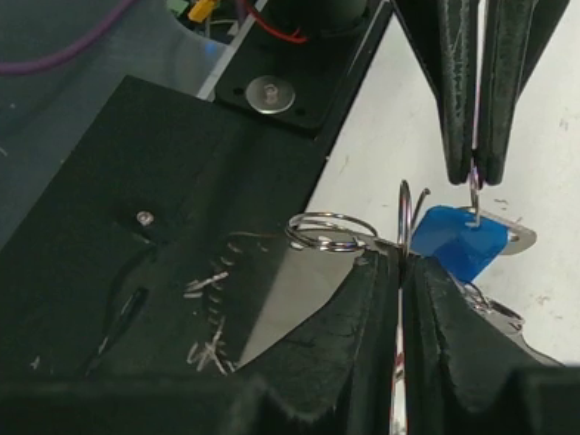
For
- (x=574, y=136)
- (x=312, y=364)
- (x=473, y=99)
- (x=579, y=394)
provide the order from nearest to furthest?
(x=579, y=394)
(x=312, y=364)
(x=473, y=99)
(x=574, y=136)

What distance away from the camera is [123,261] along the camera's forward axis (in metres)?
0.35

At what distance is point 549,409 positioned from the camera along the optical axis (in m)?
0.03

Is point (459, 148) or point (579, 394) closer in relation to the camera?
point (579, 394)

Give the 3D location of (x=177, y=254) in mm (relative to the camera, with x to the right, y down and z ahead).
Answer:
(-57, 19, 356)

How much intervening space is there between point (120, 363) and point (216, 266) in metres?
0.07

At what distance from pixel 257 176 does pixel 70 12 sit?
0.566 ft

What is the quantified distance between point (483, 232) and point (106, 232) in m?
0.25

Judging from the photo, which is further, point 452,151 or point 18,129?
point 18,129

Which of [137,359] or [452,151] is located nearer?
[452,151]

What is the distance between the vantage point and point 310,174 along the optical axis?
38.2 centimetres

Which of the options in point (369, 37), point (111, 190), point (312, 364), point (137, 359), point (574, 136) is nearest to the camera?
point (312, 364)

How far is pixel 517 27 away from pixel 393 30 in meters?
0.33

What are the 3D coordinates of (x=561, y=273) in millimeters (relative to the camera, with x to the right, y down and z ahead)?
(158, 33, 354)

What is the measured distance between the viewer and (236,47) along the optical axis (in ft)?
1.40

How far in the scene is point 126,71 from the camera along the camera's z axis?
1.364 feet

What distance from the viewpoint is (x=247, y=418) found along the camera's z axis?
0.04 m

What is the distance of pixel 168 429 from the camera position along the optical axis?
36 millimetres

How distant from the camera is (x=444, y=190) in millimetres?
380

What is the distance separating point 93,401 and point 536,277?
35.1 centimetres

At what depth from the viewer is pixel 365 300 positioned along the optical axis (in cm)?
11.8

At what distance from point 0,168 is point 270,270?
0.16 metres

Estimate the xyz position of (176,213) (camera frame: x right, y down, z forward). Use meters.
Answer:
(-0.060, -0.003, 0.367)
